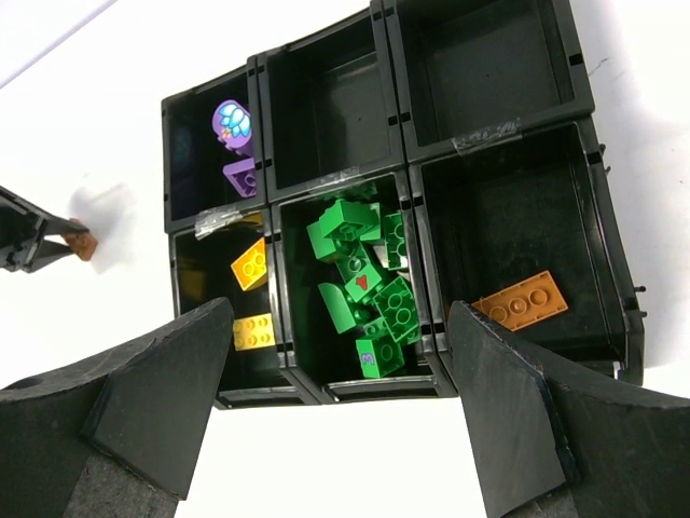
If the orange lego seen at (x=530, y=301) is nudged a bit to the left in the camera view, does the horizontal gap between it and the green lego seen at (x=346, y=315) shrink?
Answer: yes
If the photo is rotated 180 degrees, on which side of the orange lego seen at (x=530, y=301) does the green lego seen at (x=346, y=315) appear, left or right?
Answer: right
